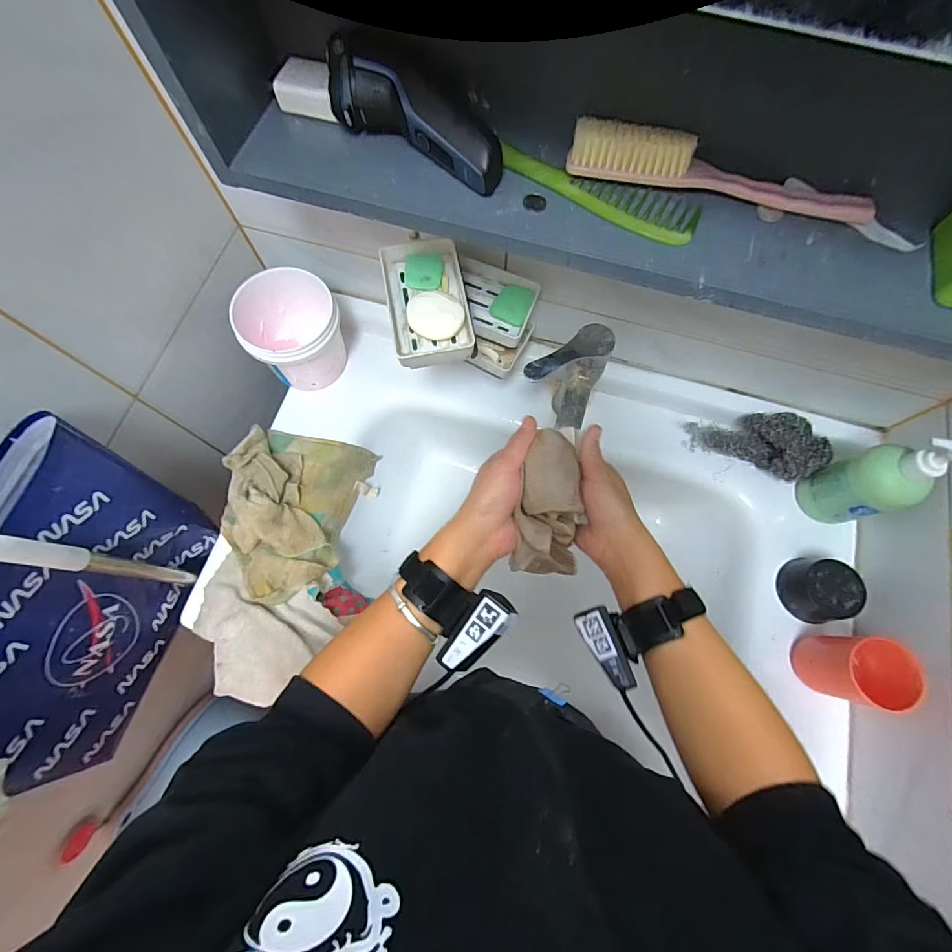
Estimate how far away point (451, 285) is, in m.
0.433
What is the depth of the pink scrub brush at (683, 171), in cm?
32.8
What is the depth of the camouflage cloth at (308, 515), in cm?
58.7
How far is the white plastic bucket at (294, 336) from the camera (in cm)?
59.6
